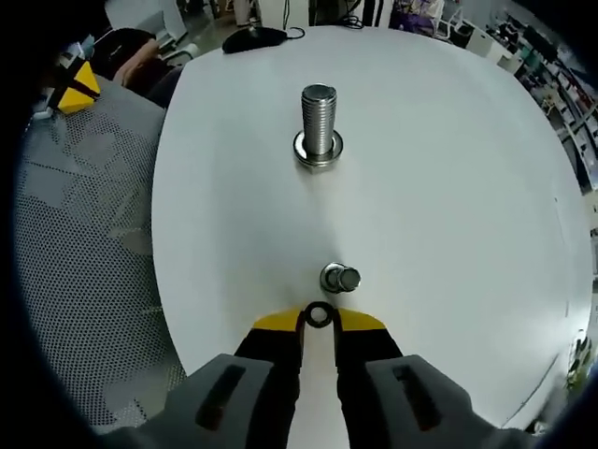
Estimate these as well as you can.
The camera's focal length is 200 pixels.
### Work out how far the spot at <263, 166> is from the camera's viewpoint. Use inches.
5.9 inches.

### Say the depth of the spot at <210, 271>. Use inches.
5.1 inches.

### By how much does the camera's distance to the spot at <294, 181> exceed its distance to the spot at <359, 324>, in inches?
2.2 inches.

